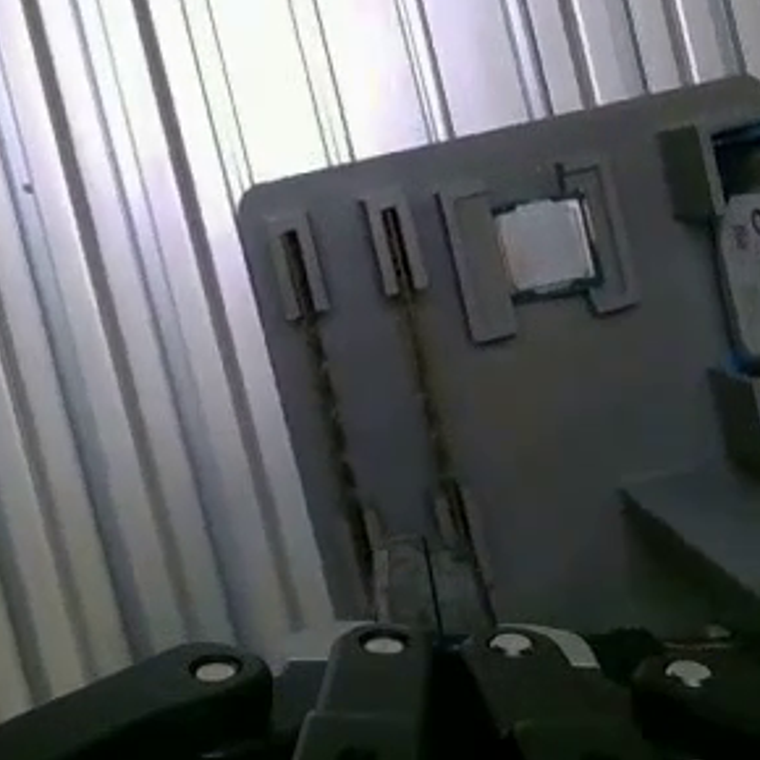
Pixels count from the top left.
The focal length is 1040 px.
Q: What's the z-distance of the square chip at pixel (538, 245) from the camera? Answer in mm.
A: 382 millimetres
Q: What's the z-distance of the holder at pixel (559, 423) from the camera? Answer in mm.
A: 390 millimetres
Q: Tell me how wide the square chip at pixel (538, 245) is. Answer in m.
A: 0.031 metres
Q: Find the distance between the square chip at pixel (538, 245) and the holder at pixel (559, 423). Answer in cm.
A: 6.8 centimetres
